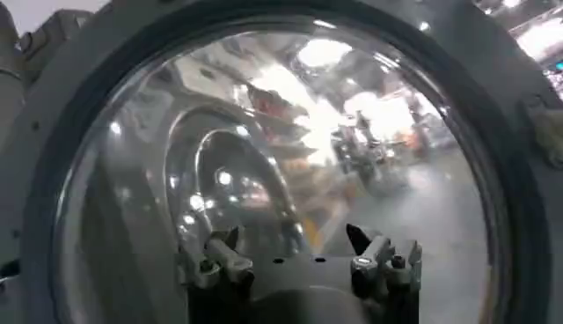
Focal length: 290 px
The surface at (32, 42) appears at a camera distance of 18.9 inches.
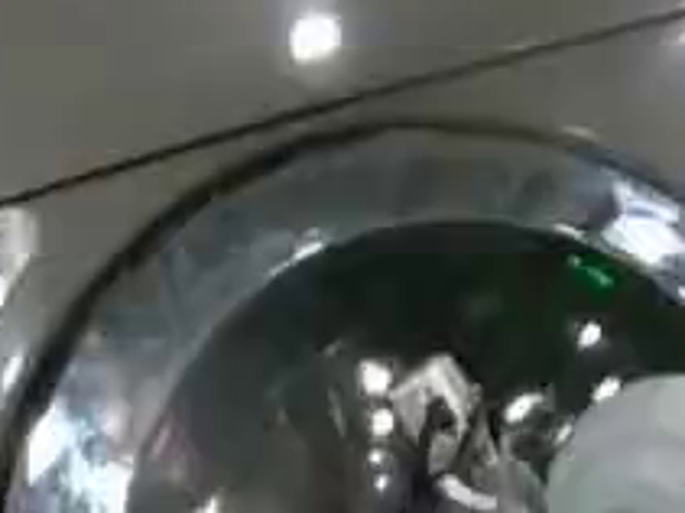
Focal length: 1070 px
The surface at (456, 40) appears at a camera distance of 28.5 inches.
